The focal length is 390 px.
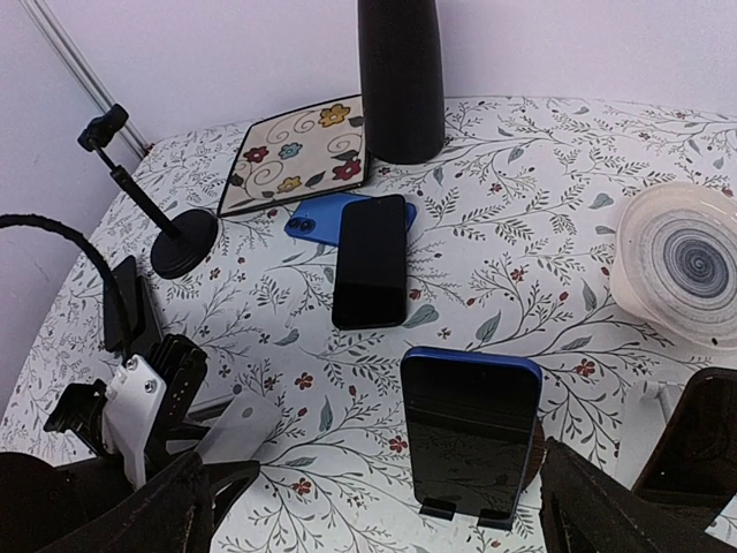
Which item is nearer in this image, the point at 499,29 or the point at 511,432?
the point at 511,432

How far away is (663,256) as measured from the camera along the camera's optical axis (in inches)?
11.52

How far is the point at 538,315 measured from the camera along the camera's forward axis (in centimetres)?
31.5

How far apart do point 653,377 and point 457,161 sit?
1.030 feet

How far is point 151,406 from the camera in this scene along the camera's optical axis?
18.1 cm

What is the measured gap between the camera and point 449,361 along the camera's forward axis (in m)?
0.18

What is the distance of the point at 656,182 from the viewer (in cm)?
34.7

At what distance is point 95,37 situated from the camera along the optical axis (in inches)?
20.71

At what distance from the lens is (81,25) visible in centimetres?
50.4

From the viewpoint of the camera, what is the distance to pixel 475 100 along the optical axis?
0.50 meters

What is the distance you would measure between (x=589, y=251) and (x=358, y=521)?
0.31 meters

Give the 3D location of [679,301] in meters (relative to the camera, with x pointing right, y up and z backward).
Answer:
(0.269, -0.023, -0.266)

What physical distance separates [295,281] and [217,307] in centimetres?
10.1

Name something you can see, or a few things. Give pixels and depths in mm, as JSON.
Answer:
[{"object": "blue phone", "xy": [309, 219], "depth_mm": 447}, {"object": "black cylinder", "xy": [401, 81], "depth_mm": 361}, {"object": "bench", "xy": [518, 230], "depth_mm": 367}]

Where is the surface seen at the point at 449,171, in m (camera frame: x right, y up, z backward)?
(0.093, 0.120, -0.439)

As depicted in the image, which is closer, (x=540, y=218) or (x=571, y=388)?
(x=571, y=388)

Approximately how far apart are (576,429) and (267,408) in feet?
0.84

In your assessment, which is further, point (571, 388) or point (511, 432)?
point (571, 388)
